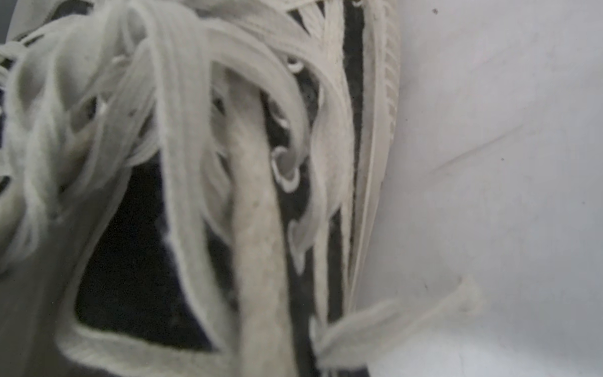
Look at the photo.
<question>distance from camera to pixel x=410, y=357, in mm? No need to be exact. Format: JSON</question>
<answer>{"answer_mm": 125}</answer>
<question>Where along the depth axis is pixel x=473, y=140, counting from the camera, in mm? No need to be exact. Format: JSON</question>
<answer>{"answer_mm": 117}</answer>
<question>Camera-to-pixel x=543, y=340 range, in mm? No need to be exact. Format: JSON</question>
<answer>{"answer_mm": 107}</answer>
<question>Estimate depth: pixel x=466, y=119. Report lengths in mm. No need to be exact. Format: JSON</question>
<answer>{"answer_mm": 118}</answer>
